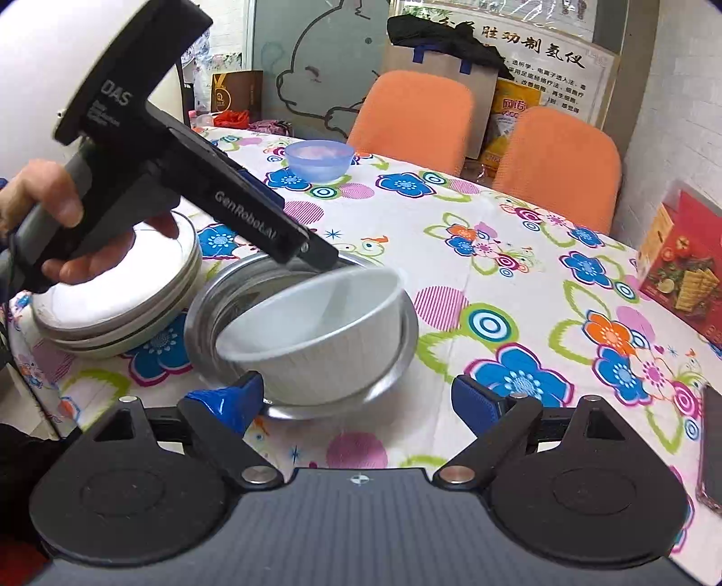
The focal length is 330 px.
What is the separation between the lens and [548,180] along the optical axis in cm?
80.3

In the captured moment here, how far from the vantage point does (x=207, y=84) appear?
1691 millimetres

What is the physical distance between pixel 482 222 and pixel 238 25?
1931mm

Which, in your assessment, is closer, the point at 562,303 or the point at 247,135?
the point at 562,303

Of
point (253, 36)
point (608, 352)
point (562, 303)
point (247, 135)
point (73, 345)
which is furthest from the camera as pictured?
point (253, 36)

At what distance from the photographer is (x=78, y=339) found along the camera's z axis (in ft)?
0.580

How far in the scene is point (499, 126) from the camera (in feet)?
3.536

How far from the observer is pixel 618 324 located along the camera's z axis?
11.53 inches

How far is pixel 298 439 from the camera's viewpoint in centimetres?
18.7

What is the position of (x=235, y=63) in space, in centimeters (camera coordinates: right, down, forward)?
(-73.5, -135.6, 153.8)

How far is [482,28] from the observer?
959 mm

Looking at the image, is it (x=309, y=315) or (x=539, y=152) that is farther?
(x=539, y=152)

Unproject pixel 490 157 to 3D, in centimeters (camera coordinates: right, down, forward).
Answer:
(49.0, -51.8, 113.8)

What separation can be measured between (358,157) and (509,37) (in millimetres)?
1038

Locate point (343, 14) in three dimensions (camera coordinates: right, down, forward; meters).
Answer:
(-0.082, -1.310, 1.167)

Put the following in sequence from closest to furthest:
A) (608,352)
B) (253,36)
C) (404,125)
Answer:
(608,352) < (404,125) < (253,36)

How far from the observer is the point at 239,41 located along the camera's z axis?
4.714 ft

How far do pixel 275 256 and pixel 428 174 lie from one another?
43.9cm

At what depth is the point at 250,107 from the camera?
1529 millimetres

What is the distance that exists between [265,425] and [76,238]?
0.510ft

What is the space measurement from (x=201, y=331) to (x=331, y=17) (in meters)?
1.684

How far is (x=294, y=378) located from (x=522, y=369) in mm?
188

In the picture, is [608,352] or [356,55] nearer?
[608,352]
